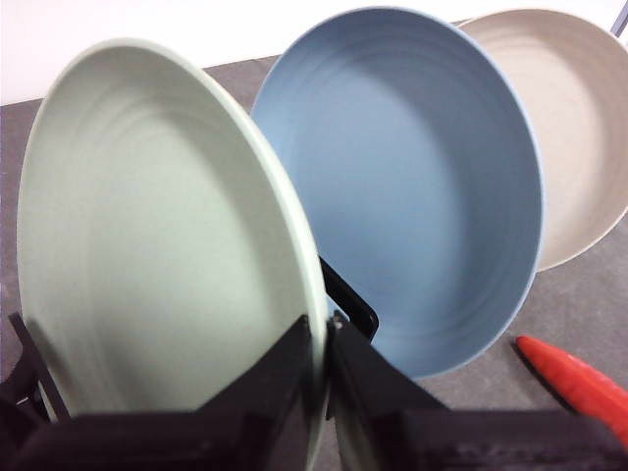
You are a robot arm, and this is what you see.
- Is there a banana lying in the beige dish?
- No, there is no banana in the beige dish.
- Measure the green plate located at <148, 256> to point <302, 268>, straight line. Report lengths in millimeters. Roughly is fine.
- Roughly 88 millimetres.
- Give the depth of the green plate located at <148, 256> relative to the camera. Report lengths in millimeters. Roughly is fine.
- Roughly 178 millimetres.
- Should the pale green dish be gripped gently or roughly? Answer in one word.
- Gently
- From where this photo was taken, how far away is point <243, 321>, in millimeters? Roughly is fine.
- Roughly 154 millimetres.
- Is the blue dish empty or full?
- It is empty.
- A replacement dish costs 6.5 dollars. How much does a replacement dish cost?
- A replacement dish costs 6.5 dollars.
- Tell me how far into the scene point <449, 390> sits, measured from the camera. Report lengths in millimeters. Roughly is fine.
- Roughly 305 millimetres.
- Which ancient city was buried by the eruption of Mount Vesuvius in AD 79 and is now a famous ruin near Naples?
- The city was Pompeii.
